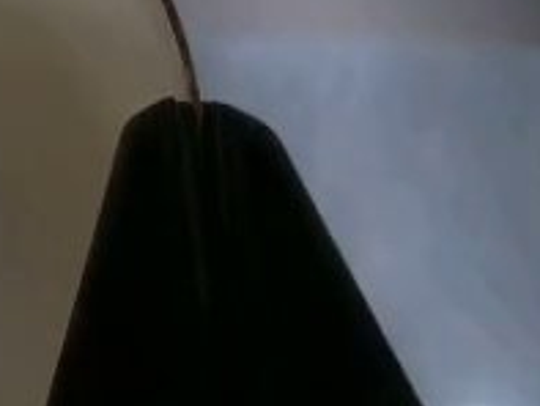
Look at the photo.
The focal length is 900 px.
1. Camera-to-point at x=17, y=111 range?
Roughly 16.0 cm.
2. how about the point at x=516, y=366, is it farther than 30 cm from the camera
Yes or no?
Yes.
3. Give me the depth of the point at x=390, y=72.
Roughly 63.7 cm.
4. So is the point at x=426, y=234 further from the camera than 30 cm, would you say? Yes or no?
Yes.
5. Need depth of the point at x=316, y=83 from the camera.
Roughly 63.8 cm.
